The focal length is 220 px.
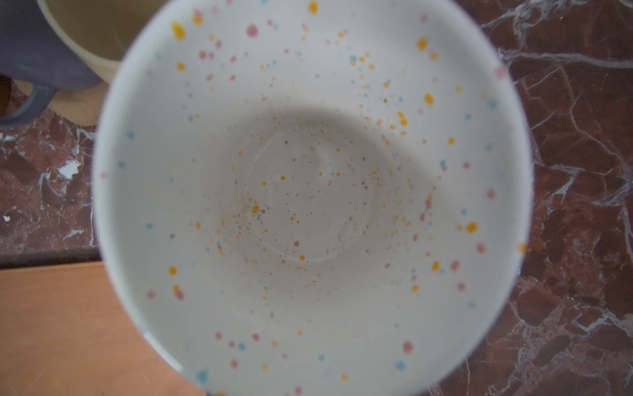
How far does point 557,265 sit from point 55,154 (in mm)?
478

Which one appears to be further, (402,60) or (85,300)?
(85,300)

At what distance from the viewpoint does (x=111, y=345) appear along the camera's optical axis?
0.217 m

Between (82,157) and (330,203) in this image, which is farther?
(82,157)

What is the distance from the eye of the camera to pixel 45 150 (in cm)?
21.1

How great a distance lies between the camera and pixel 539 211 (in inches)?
8.01

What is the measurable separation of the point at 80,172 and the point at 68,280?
0.321 ft

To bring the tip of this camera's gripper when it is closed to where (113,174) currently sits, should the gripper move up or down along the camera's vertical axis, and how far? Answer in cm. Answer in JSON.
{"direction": "up", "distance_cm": 5.5}

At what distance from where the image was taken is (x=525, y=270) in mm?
207

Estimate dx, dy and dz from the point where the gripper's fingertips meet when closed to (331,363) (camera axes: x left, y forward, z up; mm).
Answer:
(-7, -38, 12)

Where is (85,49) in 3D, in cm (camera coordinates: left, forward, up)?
(11.3, 11.4, 7.1)

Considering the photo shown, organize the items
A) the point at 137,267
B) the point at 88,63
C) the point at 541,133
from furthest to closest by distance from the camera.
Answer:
the point at 541,133, the point at 88,63, the point at 137,267

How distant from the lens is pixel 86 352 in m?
0.218

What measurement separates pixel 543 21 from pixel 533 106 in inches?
2.66

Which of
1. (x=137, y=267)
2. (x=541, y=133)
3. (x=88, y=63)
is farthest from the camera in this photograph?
(x=541, y=133)

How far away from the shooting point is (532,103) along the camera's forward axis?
19.9 centimetres

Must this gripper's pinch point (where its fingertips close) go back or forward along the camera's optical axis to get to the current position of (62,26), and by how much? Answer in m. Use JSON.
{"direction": "forward", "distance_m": 0.019}

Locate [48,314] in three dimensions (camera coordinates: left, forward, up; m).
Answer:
(0.252, 0.217, -0.105)

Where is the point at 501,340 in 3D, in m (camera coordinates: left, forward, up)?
(-0.184, 0.211, -0.124)

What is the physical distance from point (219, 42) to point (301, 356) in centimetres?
7.2

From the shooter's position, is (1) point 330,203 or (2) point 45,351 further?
(2) point 45,351

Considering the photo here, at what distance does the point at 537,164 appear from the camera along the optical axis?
20.1cm

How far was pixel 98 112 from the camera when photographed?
0.202 m

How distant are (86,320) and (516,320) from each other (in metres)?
0.411

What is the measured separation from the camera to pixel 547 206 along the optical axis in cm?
20.3

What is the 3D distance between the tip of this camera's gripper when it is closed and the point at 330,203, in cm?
6.3

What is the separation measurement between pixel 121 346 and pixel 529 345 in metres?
0.390
